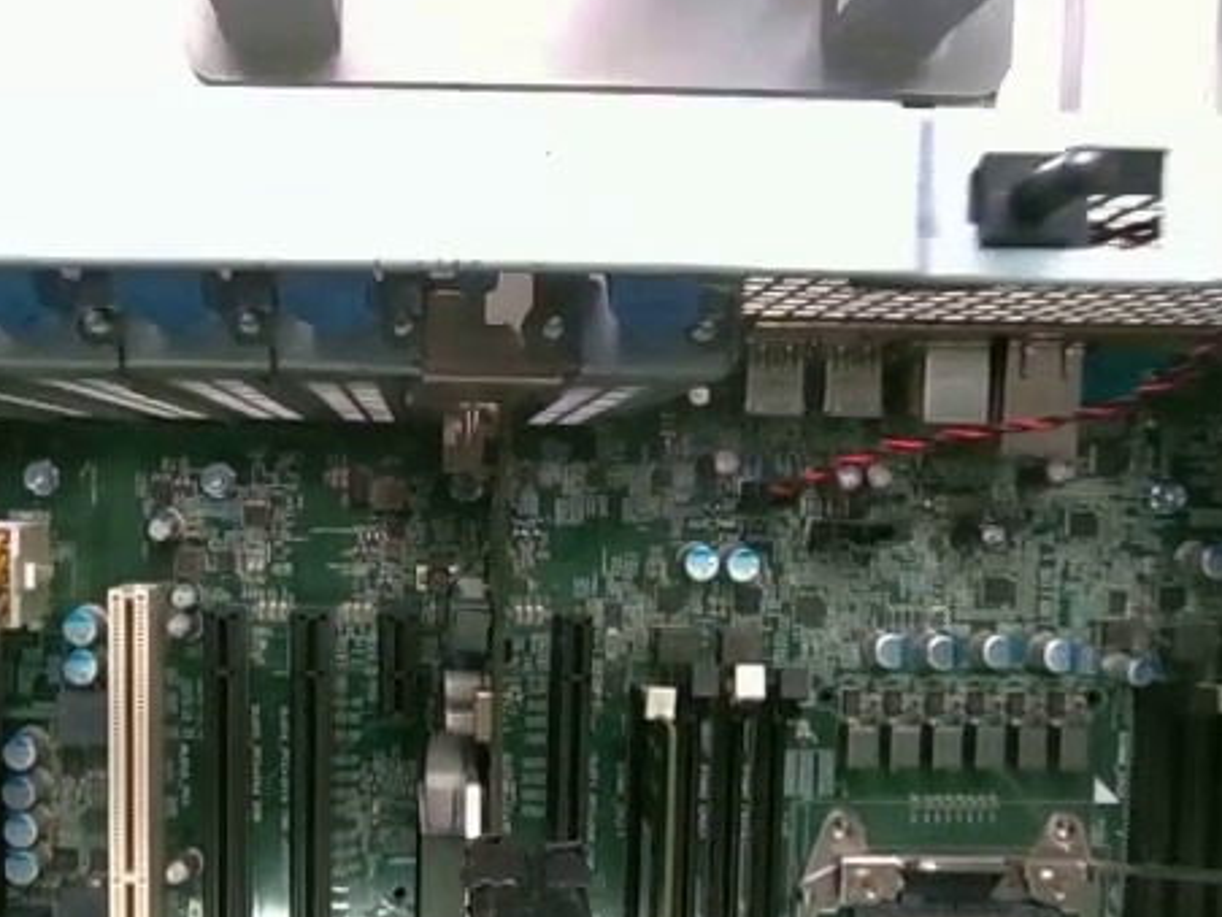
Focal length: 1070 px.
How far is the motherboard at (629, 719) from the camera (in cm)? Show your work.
True size ≈ 27.3 cm
Edges: (7, 709), (1137, 728)
Size in pixels = √((1137 − 7)² + (728 − 709)²) = 1130 px
Depth = focal length × true size / size in pixels = 1070 × 27.3 / 1130 = 25.9 cm
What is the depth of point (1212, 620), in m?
0.257
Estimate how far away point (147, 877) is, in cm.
24.0
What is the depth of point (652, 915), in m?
0.253
